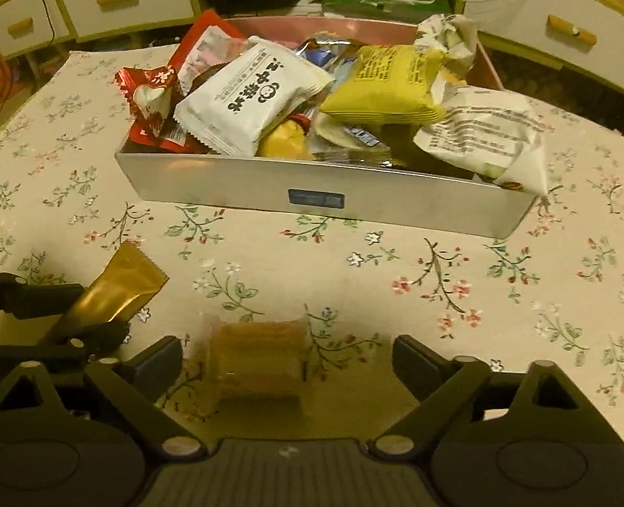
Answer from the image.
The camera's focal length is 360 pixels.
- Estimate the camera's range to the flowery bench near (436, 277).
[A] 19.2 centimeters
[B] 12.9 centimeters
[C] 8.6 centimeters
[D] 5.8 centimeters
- A
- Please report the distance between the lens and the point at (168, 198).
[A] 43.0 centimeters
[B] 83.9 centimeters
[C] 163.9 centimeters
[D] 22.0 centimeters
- D
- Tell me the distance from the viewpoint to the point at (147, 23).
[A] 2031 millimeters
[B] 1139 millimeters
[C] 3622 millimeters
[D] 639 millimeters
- D
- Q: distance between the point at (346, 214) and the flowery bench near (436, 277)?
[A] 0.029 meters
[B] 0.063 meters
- B
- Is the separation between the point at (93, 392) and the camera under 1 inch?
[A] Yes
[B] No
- B
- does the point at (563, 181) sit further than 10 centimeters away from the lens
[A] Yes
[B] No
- A
